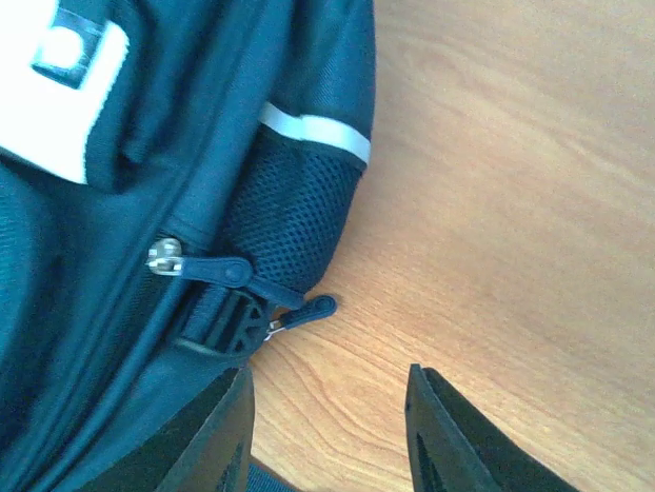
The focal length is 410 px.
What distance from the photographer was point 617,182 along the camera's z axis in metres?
0.24

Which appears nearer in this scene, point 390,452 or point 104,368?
point 104,368

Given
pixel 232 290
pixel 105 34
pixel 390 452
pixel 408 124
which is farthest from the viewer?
pixel 408 124

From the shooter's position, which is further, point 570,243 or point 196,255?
point 570,243

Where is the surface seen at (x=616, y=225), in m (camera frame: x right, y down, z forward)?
(0.168, -0.012, 0.239)

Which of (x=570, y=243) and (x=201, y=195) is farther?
(x=570, y=243)

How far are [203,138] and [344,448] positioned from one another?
0.533ft

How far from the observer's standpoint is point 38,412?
15.3 cm

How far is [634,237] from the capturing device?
23.7cm

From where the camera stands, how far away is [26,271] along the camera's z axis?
134 mm

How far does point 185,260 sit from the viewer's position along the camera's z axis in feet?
0.54

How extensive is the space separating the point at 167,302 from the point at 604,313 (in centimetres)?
22.6

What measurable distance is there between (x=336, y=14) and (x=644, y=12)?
0.787 feet

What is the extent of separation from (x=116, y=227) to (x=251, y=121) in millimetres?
67

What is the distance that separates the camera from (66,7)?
0.14m

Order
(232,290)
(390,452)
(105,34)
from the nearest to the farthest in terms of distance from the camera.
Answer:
(105,34), (232,290), (390,452)

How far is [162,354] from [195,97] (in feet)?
0.35

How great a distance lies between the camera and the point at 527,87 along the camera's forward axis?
0.26 metres

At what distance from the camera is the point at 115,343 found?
0.16 m

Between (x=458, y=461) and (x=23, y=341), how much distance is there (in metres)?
0.14

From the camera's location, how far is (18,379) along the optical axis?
14.2 centimetres

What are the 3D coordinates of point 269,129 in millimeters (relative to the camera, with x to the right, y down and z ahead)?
(-27, -54, 189)

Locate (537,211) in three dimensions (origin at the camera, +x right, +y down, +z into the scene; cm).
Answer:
(12.3, -2.0, 24.0)
